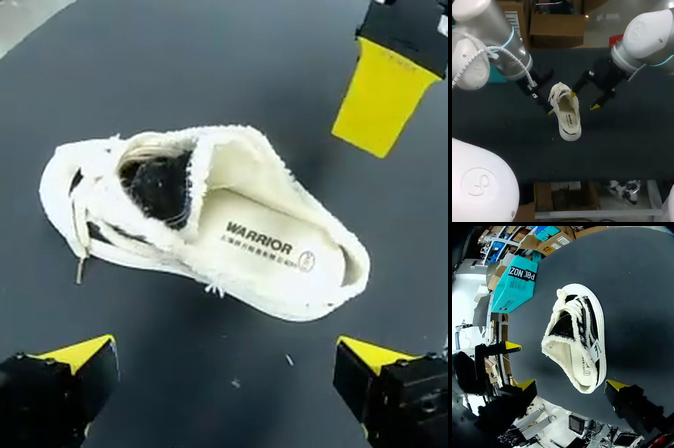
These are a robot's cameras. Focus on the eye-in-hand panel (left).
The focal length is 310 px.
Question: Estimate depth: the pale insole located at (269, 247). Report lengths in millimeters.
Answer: 222 millimeters.

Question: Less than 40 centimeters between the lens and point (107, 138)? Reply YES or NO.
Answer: YES.

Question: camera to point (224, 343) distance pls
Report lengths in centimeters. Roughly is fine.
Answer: 22 centimeters.

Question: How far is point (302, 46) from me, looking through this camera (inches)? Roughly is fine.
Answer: 14 inches.

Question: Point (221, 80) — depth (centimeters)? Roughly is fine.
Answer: 32 centimeters.

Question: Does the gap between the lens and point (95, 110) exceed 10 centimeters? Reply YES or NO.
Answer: YES.

